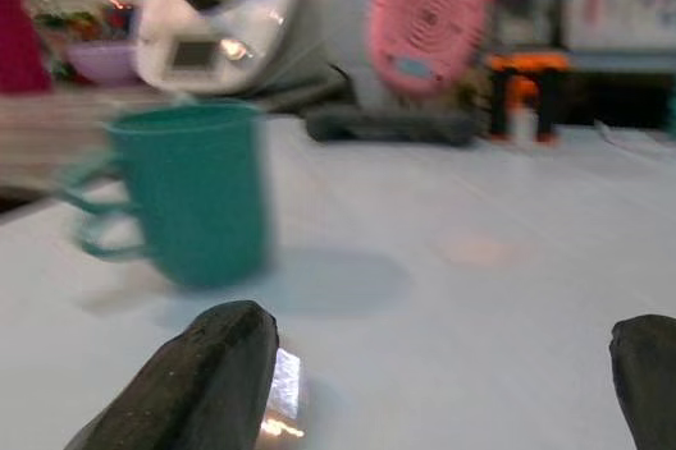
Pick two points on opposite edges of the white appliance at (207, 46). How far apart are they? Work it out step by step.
Real span ≈ 32.0 cm
Edge pixels: (136, 46), (323, 46)
Apparent span = 323 - 136 = 187 px
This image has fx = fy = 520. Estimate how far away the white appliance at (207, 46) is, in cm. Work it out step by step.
Distance from the camera = focal length * real span / apparent span = 520 * 32.0 / 187 = 89.0 cm
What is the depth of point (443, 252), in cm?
34.7
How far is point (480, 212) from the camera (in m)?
0.41
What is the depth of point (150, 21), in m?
0.88
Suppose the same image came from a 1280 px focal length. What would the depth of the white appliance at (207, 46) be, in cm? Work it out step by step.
Distance from the camera = focal length * real span / apparent span = 1280 * 32.0 / 187 = 219.0 cm
